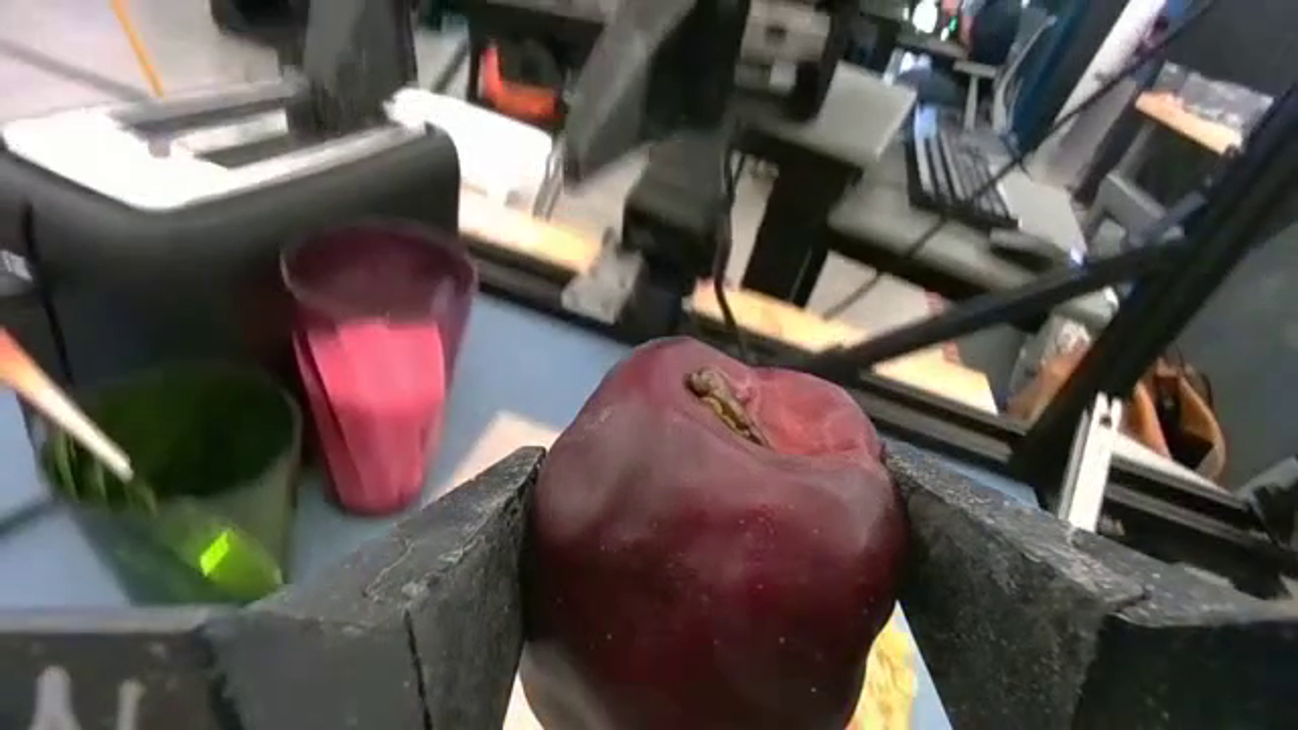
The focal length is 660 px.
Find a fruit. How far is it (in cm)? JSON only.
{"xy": [718, 534], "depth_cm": 7.8}
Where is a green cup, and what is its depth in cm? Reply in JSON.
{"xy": [187, 528], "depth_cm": 24.6}
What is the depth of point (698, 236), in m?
0.525
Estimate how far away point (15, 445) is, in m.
0.366
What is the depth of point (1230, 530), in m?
0.551
